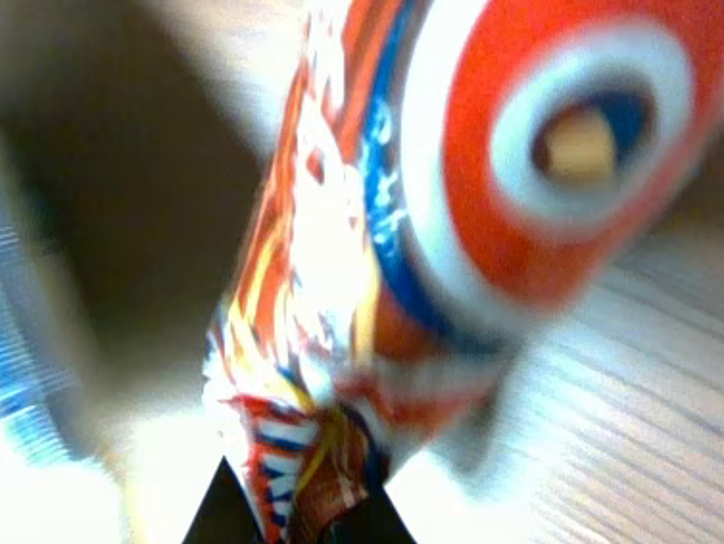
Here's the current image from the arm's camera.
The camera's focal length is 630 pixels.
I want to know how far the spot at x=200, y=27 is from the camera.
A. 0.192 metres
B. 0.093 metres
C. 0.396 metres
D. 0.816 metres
B

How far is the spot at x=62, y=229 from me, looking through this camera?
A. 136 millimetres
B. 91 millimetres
A

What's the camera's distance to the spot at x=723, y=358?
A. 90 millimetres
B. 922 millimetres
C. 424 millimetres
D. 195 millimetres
A

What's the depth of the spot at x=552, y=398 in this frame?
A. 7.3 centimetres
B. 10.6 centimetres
B

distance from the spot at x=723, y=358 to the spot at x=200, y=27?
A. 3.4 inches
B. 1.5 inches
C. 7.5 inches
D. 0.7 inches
A

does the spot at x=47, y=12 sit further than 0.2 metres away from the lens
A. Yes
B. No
B

